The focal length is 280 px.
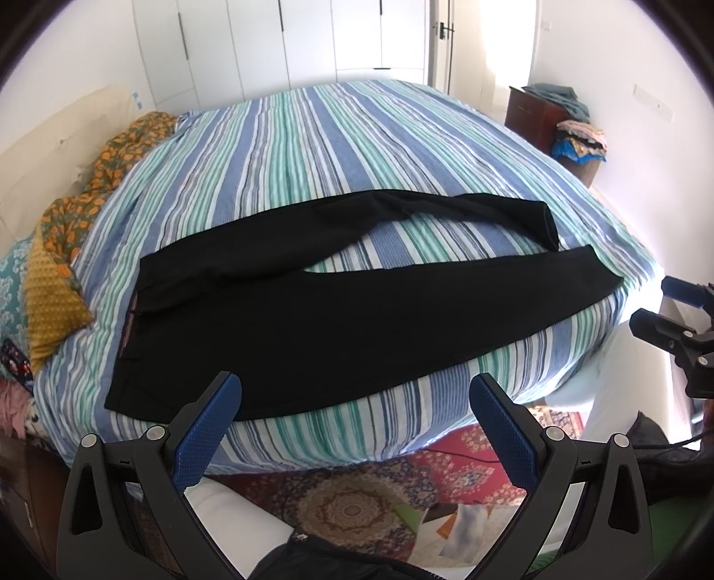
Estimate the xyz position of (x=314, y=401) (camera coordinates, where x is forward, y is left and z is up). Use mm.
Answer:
(284, 43, -116)

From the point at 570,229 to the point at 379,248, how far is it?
18.29 inches

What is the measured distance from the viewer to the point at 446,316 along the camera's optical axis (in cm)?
34.1

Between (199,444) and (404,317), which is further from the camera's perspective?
(404,317)

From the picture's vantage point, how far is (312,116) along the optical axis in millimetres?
910

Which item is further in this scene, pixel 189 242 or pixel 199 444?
pixel 189 242

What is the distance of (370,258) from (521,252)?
0.931 ft

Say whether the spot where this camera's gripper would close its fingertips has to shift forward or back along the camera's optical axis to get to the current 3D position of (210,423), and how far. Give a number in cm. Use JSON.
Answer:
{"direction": "back", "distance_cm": 5.0}

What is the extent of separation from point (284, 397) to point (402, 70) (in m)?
2.65

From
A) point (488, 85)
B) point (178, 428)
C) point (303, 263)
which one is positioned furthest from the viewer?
point (488, 85)

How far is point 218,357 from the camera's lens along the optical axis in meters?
0.32

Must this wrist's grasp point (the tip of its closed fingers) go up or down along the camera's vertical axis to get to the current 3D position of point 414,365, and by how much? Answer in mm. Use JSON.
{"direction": "down", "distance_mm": 45}

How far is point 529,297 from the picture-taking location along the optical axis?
351 mm

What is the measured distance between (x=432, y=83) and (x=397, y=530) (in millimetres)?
3178

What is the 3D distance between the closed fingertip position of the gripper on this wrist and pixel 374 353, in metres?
0.19

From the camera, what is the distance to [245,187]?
59.8cm

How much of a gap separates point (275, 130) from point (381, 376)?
0.95 meters

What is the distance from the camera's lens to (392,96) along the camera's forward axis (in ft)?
3.48

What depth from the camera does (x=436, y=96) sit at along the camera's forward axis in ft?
3.64

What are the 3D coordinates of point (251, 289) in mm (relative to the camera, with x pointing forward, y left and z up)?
(390, 153, 10)

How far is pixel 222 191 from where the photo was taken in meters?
0.60

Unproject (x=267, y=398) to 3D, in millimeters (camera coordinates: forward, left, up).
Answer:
(287, 98, -117)

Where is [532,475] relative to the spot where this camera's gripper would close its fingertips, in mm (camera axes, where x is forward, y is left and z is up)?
(-76, -53, -18)

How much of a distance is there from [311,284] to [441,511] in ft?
1.14

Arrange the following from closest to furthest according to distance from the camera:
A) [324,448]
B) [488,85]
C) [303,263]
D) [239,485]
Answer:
[324,448], [303,263], [239,485], [488,85]

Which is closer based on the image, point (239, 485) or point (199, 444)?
point (199, 444)

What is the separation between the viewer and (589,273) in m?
0.38
